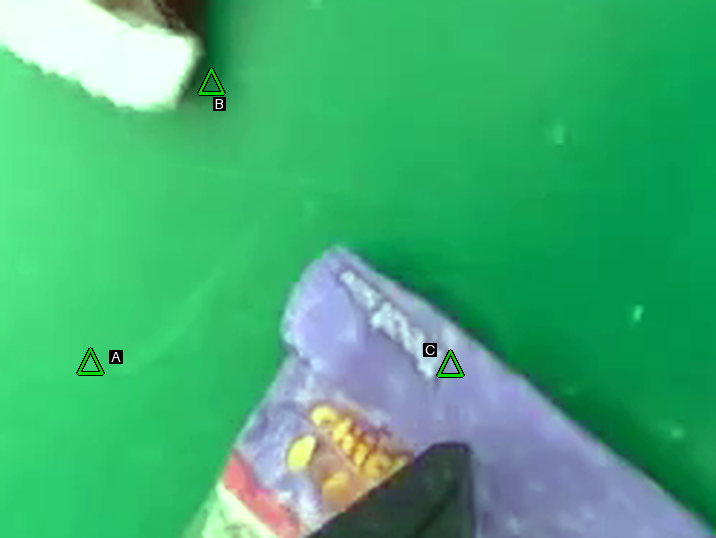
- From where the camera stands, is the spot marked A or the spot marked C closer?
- the spot marked C
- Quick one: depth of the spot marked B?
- 12 centimetres
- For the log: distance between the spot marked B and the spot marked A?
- 4 centimetres
